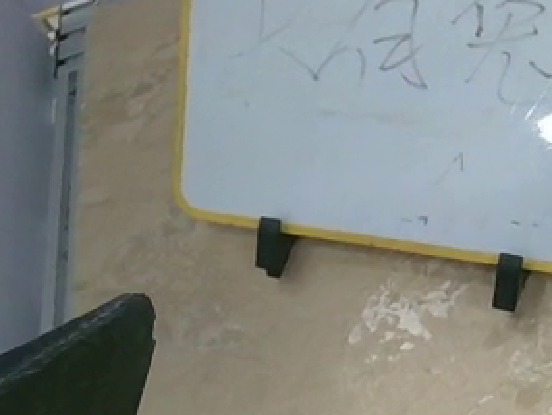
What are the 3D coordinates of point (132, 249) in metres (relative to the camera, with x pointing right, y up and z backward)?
(-0.095, -0.029, -0.541)

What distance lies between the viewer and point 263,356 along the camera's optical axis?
1.525 feet

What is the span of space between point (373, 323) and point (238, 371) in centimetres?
8.7

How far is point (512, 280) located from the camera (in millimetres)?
389

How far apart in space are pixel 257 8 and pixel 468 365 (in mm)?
244

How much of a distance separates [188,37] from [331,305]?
0.621ft

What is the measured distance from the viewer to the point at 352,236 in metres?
0.444

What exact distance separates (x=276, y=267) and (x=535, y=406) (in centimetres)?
17.3

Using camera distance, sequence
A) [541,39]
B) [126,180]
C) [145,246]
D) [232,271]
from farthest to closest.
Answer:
[126,180] → [145,246] → [232,271] → [541,39]

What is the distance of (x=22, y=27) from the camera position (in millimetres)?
697

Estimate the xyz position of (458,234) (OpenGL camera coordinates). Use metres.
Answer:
(0.102, -0.015, -0.413)

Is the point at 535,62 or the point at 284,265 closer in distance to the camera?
the point at 535,62

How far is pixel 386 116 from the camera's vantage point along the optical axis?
1.399ft

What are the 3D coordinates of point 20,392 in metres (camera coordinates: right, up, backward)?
(-0.033, -0.024, -0.106)

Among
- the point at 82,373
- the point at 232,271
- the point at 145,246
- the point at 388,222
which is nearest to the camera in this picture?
the point at 82,373

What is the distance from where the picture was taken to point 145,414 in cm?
47.9

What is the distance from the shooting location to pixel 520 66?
0.387 metres

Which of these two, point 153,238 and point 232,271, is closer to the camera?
point 232,271

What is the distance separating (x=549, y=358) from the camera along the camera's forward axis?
39.4 cm

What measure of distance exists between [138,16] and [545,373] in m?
0.448

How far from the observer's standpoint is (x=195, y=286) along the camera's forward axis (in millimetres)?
507

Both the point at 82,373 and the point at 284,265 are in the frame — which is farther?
the point at 284,265

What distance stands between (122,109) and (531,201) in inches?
13.51
